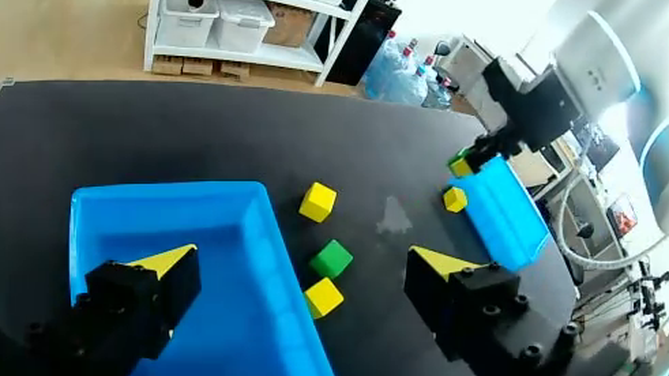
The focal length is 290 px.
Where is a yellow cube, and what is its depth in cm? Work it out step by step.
Location: (318, 205)
Edges: (310, 218), (326, 187)
Apparent size = sqrt((326 - 310)**2 + (218 - 187)**2) = 35 px
Actual size ~ 4.2 cm
Depth = focal length * actual size / apparent size = 290 * 4.2 / 35 = 34.8 cm
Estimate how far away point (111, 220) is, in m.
0.210
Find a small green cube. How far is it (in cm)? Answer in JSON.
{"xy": [333, 259], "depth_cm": 27.8}
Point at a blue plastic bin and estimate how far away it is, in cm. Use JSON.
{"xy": [504, 215], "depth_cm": 38.7}
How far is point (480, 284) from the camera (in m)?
0.062
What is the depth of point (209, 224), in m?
0.269
